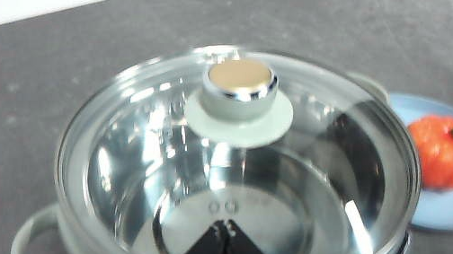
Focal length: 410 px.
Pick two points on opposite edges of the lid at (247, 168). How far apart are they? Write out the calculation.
Actual size ~ 23.8 cm
Opposite edges: (58, 156), (418, 179)
Apparent size = sqrt((418 - 58)**2 + (179 - 156)**2) = 361 px
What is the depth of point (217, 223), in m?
0.131
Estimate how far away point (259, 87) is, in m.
0.233
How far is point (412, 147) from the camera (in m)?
0.285
